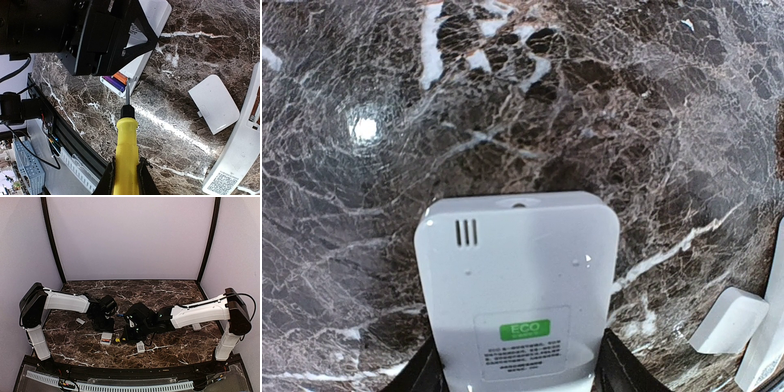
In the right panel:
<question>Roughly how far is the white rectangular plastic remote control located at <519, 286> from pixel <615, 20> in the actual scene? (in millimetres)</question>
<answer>84</answer>
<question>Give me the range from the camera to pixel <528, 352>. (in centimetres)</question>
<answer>7.9</answer>
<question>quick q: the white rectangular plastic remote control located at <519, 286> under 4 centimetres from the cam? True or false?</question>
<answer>false</answer>
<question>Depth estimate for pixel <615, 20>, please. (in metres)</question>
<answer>0.072</answer>
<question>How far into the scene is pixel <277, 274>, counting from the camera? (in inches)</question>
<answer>3.1</answer>
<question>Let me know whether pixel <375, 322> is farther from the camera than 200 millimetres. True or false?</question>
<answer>false</answer>
